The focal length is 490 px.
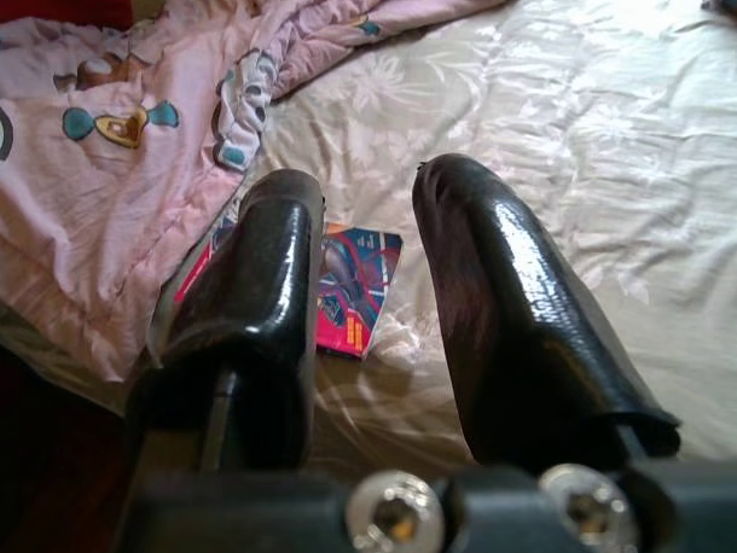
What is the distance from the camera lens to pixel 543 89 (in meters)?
0.760

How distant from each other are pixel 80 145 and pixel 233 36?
0.307 m

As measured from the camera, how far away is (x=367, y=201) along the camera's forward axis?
603 millimetres

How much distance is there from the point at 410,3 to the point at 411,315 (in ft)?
2.110

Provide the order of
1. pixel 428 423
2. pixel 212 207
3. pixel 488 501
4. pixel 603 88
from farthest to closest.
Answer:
pixel 603 88 > pixel 212 207 > pixel 428 423 > pixel 488 501

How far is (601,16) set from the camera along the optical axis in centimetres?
90.4

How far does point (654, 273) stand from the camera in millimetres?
532

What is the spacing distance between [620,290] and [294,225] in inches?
20.73

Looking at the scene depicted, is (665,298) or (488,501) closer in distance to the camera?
(488,501)

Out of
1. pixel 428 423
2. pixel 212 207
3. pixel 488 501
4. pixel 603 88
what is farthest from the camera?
pixel 603 88

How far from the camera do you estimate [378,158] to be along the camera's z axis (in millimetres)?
654

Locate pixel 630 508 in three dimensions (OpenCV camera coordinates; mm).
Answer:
(31, 27, 58)

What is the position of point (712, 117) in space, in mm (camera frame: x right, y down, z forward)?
(507, -234, 710)

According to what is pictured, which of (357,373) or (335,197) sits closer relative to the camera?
(357,373)

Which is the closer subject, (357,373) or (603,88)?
(357,373)

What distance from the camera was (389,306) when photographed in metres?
0.510

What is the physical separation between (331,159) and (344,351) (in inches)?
11.63

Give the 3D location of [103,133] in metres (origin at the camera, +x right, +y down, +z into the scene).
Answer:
(-0.329, -0.177, 0.591)

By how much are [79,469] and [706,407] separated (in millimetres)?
929

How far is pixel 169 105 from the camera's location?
24.58 inches

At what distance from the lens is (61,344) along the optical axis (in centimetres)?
51.8

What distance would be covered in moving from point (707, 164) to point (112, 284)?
754mm

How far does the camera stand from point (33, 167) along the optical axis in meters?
0.559
